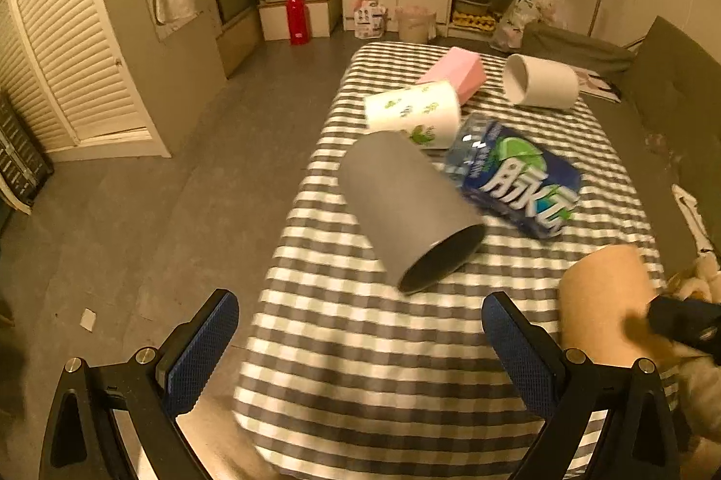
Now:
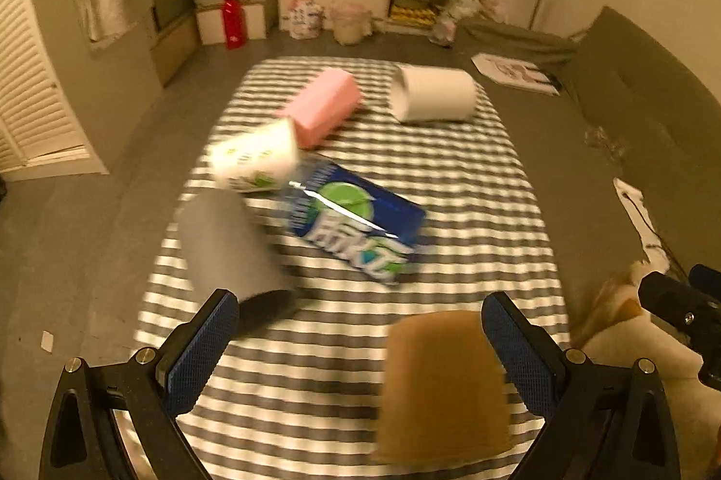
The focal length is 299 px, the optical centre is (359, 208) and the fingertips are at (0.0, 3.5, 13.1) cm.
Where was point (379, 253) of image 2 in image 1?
[553, 201]
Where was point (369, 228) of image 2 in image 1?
[546, 177]
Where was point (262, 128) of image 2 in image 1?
[416, 88]
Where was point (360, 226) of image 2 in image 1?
[539, 174]
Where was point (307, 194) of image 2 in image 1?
[487, 144]
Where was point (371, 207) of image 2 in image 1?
[543, 160]
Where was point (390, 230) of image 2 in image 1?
[561, 180]
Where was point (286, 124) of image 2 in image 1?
[447, 83]
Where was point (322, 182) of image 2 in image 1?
[496, 136]
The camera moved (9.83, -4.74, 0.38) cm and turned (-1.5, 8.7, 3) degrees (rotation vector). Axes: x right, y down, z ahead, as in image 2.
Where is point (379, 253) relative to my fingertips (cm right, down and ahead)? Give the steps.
In image 1: (553, 201)
Lens distortion: too large to triangulate
Depth by eye ≈ 20.0 cm
Right of the camera = (x - centre x) × depth / focal length = (379 - 359) × 20.0 / 299 = 1.3 cm
Down from the camera = (y - centre y) × depth / focal length = (253 - 208) × 20.0 / 299 = 3.0 cm
Offset = (right, down, depth) - fingertips = (1.3, 3.0, 20.0) - (0.0, 3.5, 13.1) = (1.3, -0.5, 6.9) cm
Is that point where the fingertips would close? no
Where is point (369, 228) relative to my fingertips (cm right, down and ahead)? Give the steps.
In image 1: (546, 177)
Lens distortion: too large to triangulate
Depth by eye ≈ 19.9 cm
Right of the camera = (x - centre x) × depth / focal length = (369 - 359) × 19.9 / 299 = 0.7 cm
Down from the camera = (y - centre y) × depth / focal length = (228 - 208) × 19.9 / 299 = 1.3 cm
Offset = (right, down, depth) - fingertips = (0.7, 1.3, 19.9) - (0.0, 3.5, 13.1) = (0.7, -2.2, 6.8) cm
Is that point where the fingertips would close? no
